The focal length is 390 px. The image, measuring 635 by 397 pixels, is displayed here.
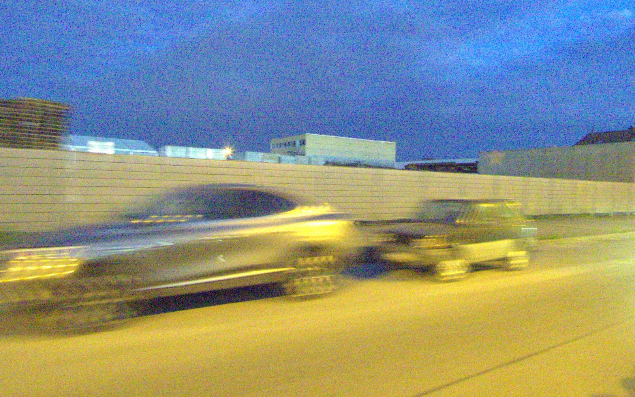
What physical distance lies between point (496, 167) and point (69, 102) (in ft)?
143

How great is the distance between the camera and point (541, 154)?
137 feet

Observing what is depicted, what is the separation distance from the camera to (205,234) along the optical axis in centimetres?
450

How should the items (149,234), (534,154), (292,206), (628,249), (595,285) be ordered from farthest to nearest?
(534,154), (628,249), (595,285), (292,206), (149,234)

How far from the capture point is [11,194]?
8.47 metres

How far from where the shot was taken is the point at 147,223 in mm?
4204

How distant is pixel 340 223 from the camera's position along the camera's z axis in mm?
5841

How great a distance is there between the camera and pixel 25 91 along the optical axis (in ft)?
46.8

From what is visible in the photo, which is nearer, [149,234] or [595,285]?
[149,234]

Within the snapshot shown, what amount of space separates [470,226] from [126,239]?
570 centimetres

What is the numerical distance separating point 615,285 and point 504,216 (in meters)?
2.12

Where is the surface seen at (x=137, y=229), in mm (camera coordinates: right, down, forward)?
(-1969, 322, 4150)

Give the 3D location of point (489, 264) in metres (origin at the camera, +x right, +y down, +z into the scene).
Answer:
(3.53, 1.31, 8.24)

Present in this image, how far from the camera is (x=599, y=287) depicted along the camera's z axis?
6.47 m

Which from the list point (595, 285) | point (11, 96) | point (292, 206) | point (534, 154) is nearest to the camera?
point (292, 206)

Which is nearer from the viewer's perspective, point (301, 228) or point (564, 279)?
point (301, 228)

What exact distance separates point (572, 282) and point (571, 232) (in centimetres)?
906

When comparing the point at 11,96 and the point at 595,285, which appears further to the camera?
the point at 11,96

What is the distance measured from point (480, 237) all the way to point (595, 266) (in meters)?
3.17

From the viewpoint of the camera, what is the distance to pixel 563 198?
2256cm

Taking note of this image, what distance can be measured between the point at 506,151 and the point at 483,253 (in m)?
42.2

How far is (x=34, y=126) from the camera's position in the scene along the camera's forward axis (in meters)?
14.5

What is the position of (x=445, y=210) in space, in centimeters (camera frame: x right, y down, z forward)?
(278, 26, 864)
